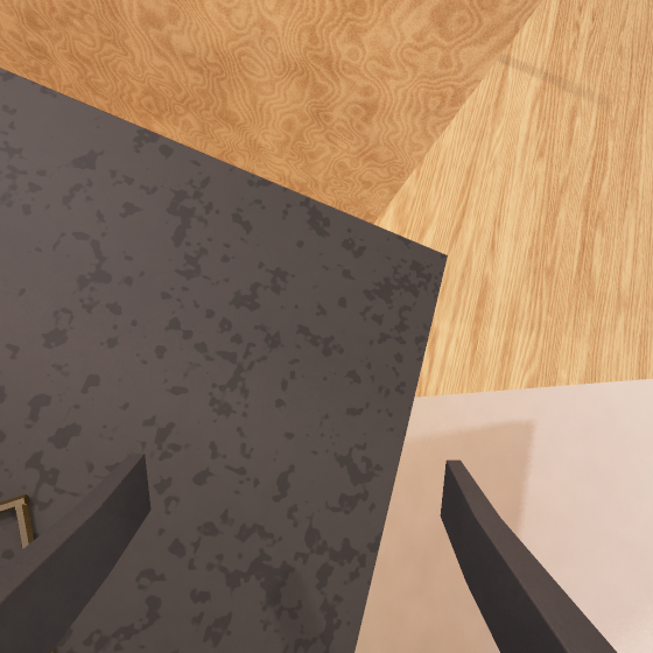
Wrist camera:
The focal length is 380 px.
What's the camera's distance to the spot at (583,63)? (in centimeters)
Answer:
151.7
Depth of the spot at (409,107) from the viewer? (in centimeters)
Answer:
38.9
how far is it the spot at (353,171) to the spot at (591,57)
(in centimeters)
Answer:
170.5
camera distance: the spot at (598,250) less than the spot at (360,7)? Write 1 for yes and 0 for no.
Answer:
0
Check whether the distance from the camera to the spot at (353,171) is below 86 centimeters. Write 1 for yes and 0 for no.
Answer:
1
Can you tell how far the spot at (591,57) is from the camera? (in centimeters)
Answer:
153.6
What's the camera depth reading for the spot at (307,608)? (in centimeters)
Answer:
18.5
Work out how far the spot at (360,7) is from the spot at (307,608). (in centimeters)
Answer:
42.2
